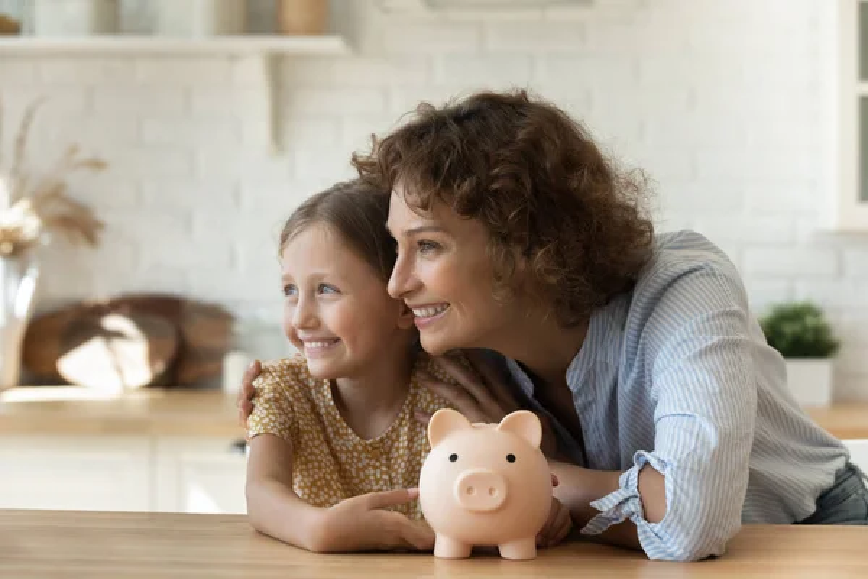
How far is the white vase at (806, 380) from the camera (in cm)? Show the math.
Opposite edges: (809, 358), (809, 408)
Physical size ≈ 12.8 cm
Size in the image = 408 − 358 = 50 px
Focal length ≈ 1210 px
Distance from the camera = focal length × physical size ÷ size in the image = 1210 × 12.8 ÷ 50 = 309.8 cm
